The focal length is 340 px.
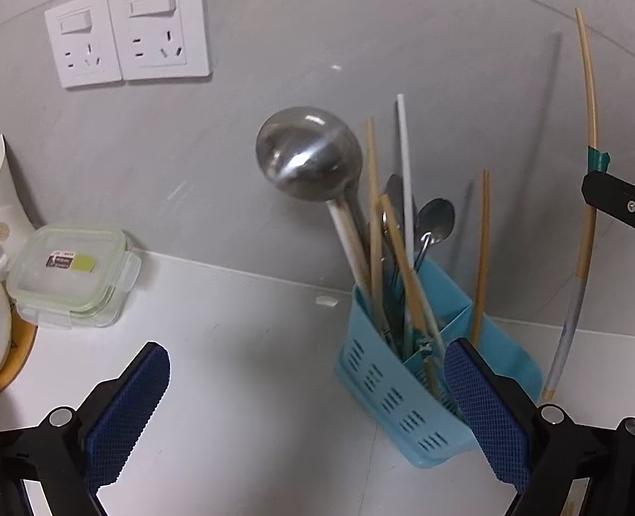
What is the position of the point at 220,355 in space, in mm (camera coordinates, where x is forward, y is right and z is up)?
(341, -102, -103)

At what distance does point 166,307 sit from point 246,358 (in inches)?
4.65

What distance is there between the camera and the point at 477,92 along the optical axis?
20.2 cm

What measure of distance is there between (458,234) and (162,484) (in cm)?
36.7

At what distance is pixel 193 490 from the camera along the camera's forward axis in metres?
0.247

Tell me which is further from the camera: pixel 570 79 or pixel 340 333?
pixel 340 333

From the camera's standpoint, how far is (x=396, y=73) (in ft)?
0.675

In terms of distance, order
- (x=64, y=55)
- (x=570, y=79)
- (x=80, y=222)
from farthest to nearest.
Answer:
(x=80, y=222) → (x=64, y=55) → (x=570, y=79)

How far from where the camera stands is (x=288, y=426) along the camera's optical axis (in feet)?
0.979

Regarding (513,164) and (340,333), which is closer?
(513,164)

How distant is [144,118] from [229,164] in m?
0.094

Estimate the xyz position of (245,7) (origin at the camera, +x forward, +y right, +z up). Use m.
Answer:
(0.185, -0.048, 0.171)

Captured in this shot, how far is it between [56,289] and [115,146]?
6.86 inches

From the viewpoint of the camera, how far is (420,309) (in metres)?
0.204

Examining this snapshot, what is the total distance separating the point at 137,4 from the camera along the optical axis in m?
0.176

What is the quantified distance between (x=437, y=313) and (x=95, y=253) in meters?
0.370

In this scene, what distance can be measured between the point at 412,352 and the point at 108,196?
14.62 inches

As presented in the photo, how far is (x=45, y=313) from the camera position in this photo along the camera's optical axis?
29.2 cm

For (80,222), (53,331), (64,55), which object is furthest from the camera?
(80,222)

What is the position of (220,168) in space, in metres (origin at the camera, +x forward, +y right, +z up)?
(0.298, -0.089, 0.082)

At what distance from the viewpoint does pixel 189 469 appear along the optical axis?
260 mm

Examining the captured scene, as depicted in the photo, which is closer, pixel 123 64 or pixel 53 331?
pixel 123 64

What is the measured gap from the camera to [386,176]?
0.270m
